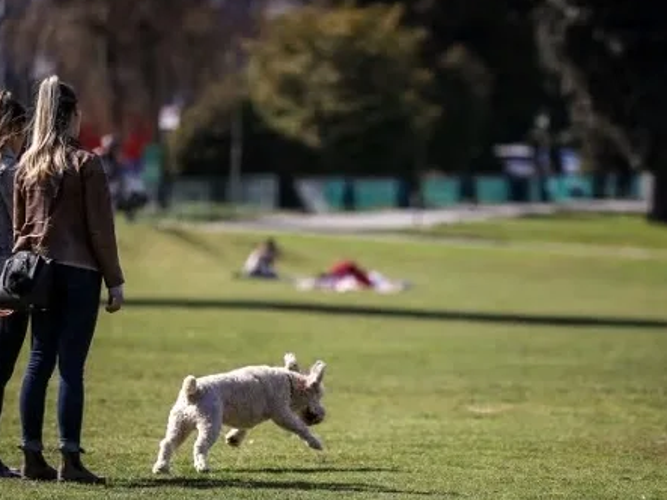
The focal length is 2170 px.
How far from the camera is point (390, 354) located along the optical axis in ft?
89.5

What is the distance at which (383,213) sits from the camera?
251 ft

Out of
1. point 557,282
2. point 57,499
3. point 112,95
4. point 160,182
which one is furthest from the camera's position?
point 112,95

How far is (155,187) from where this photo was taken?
216ft

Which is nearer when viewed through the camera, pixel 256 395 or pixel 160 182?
pixel 256 395

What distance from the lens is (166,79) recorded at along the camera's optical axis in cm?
7943

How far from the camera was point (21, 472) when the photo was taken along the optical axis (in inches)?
507

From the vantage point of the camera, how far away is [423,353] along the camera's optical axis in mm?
27661

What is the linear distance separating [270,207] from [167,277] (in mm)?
26865

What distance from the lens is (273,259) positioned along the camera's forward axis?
4572cm

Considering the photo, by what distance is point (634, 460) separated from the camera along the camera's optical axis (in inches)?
613

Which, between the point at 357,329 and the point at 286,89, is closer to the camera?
the point at 357,329

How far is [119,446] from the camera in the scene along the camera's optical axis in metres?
15.5

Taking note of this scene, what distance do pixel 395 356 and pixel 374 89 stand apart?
173ft

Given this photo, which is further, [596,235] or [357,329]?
[596,235]

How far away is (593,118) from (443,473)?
5887 centimetres

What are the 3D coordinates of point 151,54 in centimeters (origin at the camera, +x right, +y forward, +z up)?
(-656, 7800, 702)

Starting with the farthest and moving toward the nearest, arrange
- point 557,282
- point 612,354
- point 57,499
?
point 557,282 → point 612,354 → point 57,499

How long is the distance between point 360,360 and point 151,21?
52.7 metres

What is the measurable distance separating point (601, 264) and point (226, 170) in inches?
818

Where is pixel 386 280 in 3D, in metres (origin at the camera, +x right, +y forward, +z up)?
(1.08, 44.52, -0.63)

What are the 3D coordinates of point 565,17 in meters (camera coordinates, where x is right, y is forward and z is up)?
(7.64, 71.32, 7.66)

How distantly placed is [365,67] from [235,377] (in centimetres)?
6589
